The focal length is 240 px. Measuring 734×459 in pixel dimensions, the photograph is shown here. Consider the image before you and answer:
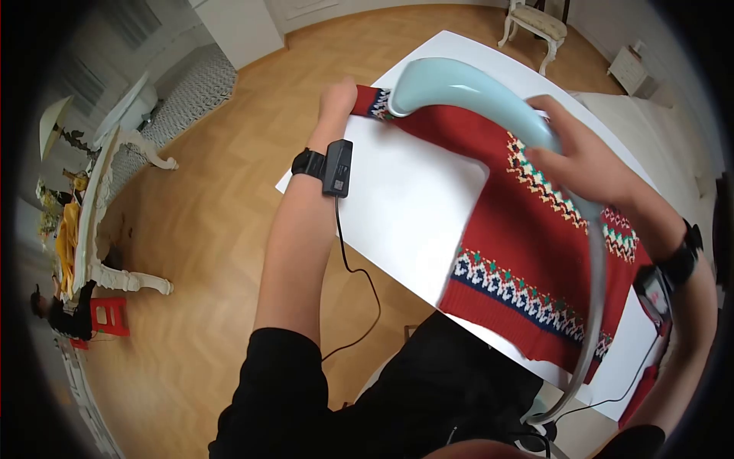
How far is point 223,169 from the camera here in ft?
4.522

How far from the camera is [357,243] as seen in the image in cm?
32.6

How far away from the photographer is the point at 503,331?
26.1 centimetres

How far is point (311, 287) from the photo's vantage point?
0.275m

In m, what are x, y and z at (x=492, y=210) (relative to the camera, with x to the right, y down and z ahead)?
(0.171, -0.031, 0.307)

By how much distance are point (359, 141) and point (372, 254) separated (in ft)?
0.613

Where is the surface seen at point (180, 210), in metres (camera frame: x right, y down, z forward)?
(-1.618, -0.175, 1.461)

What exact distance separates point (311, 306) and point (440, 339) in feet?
0.836

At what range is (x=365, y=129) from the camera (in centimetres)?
37.0

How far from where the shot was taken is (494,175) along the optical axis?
312mm

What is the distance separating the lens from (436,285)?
29.6 cm

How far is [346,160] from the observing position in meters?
0.280

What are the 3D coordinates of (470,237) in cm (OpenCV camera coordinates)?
(13.1, 0.7, 29.9)

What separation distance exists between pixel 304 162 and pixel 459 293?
265 mm

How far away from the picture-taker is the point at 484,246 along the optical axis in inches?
11.59

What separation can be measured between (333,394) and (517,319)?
1017mm

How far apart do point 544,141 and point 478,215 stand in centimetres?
15.4

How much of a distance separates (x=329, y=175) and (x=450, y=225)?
0.176 meters
